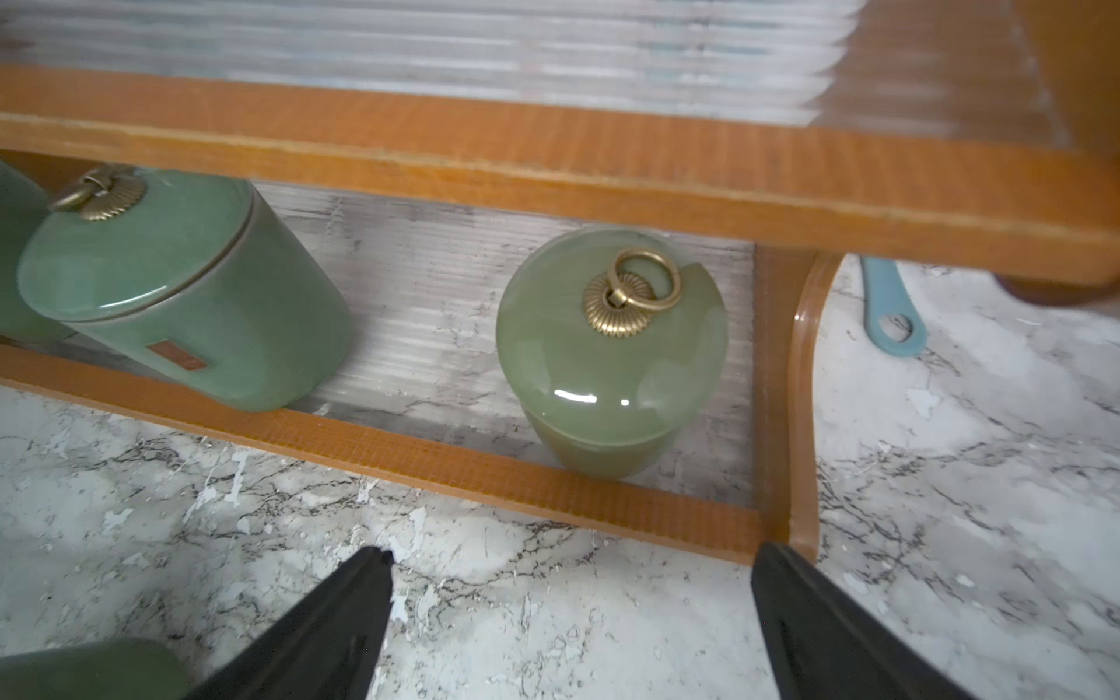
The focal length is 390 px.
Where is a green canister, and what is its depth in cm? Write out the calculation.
Pixel: (612, 312)
Edges: (518, 269), (692, 415)
Size in pixels = √((692 - 518)² + (415 - 269)²) = 227 px
Real size ≈ 7.0 cm
Depth = focal length · real size / size in pixels = 390 · 7.0 / 227 = 12.0 cm
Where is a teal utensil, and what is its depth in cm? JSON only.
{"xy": [884, 290], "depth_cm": 23.1}
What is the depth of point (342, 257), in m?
0.264
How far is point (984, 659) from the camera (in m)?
0.160
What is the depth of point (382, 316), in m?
0.244
